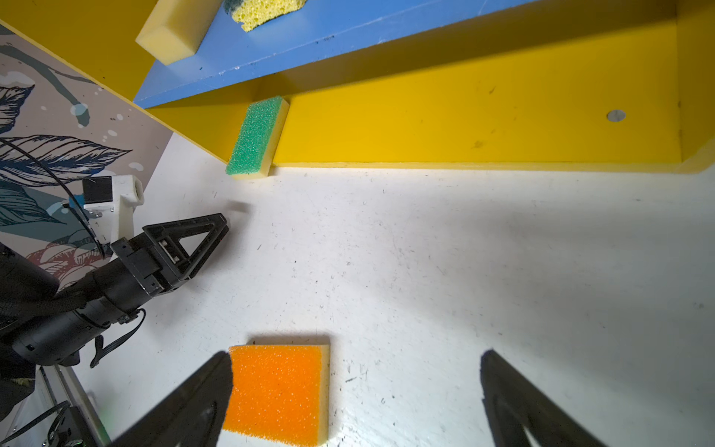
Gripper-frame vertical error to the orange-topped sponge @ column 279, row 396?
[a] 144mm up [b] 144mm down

[b]

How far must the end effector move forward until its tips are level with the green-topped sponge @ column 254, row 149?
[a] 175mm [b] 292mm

[b]

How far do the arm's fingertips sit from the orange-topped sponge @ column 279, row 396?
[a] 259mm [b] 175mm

[b]

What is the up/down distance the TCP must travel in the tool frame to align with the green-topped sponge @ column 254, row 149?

11mm up

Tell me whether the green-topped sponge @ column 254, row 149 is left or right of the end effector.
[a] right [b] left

[b]

